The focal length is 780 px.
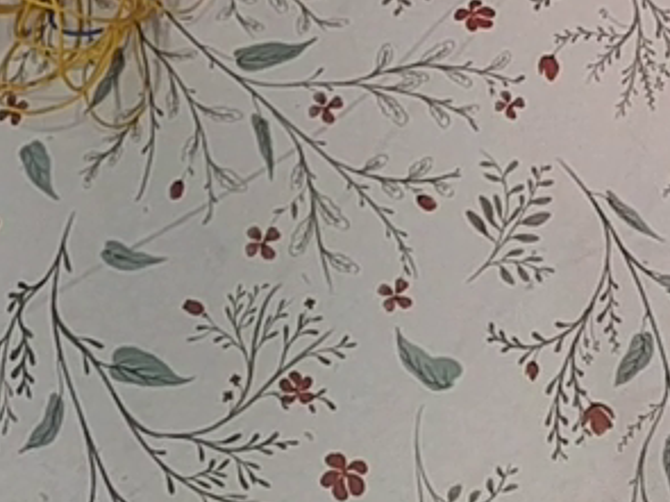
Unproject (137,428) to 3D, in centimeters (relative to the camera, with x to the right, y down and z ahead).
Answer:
(-7.2, 6.6, 27.5)

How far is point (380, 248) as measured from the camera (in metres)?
0.29

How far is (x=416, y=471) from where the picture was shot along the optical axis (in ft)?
0.87

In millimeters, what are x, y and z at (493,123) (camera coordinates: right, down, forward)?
(65, -51, 307)

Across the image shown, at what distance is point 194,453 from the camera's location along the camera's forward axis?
0.890 ft

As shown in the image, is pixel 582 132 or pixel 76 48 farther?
pixel 76 48

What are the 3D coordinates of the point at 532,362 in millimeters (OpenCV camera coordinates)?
(72, 41, 276)

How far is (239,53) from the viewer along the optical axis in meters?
0.33

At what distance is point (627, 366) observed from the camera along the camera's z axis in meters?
0.27

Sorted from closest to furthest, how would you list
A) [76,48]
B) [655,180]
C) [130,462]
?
[130,462] < [655,180] < [76,48]

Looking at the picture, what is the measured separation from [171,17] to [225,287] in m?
0.13

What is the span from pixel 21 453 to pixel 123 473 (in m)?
0.04

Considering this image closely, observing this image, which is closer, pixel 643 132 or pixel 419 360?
pixel 419 360

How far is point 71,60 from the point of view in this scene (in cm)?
32.9

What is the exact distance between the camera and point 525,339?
27.9cm

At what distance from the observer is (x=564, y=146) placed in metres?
0.30

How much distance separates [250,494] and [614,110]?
20.8 cm

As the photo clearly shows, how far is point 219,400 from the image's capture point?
27.7cm

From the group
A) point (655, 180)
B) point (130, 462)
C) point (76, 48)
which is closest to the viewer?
point (130, 462)

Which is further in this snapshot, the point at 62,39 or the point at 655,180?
the point at 62,39

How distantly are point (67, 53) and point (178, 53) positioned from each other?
0.05 meters

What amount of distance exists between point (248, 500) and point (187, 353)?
6.0cm

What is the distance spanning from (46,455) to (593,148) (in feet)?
0.81
